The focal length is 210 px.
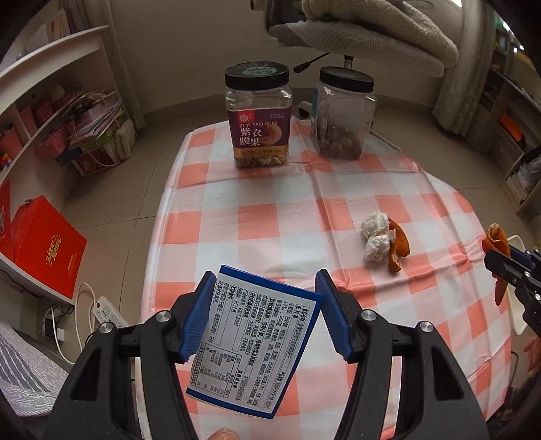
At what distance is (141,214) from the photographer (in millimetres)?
658

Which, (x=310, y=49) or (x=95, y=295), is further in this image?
(x=310, y=49)

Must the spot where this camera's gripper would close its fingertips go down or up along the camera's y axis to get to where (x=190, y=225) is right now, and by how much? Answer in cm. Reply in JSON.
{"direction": "up", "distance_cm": 3.3}

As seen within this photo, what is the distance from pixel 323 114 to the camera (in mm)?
303

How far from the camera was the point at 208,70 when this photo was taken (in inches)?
33.44

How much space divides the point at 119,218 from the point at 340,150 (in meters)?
0.77

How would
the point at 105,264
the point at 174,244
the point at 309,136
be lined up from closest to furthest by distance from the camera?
the point at 174,244 < the point at 309,136 < the point at 105,264

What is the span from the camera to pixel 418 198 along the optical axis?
301 mm

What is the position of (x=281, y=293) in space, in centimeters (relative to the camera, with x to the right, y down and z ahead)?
(0.7, 3.4, 9.8)

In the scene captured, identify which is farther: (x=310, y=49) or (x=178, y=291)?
(x=310, y=49)

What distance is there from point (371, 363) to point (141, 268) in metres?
0.64

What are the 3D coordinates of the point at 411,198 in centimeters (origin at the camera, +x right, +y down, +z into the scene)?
(25.7, -4.6, 30.2)

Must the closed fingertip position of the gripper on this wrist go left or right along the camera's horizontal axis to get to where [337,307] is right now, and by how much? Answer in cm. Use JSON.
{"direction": "right", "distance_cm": 3.1}

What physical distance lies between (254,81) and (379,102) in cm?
128.3

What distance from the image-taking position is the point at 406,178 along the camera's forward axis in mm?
326

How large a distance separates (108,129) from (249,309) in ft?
3.54

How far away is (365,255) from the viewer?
23.9 centimetres

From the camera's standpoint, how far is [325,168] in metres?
0.34

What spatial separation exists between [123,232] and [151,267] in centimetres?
50.2

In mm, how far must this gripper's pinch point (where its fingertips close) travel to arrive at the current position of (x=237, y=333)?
45

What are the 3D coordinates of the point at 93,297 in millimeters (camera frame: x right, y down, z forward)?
(-544, 230, 458)

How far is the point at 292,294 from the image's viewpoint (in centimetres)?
9.8

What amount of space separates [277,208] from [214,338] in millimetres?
227

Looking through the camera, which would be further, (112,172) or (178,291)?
(112,172)

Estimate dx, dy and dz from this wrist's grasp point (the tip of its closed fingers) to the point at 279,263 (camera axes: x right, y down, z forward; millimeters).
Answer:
(16, 13, 123)

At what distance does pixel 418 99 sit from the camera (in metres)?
0.99

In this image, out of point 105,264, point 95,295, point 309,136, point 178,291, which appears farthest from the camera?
point 105,264
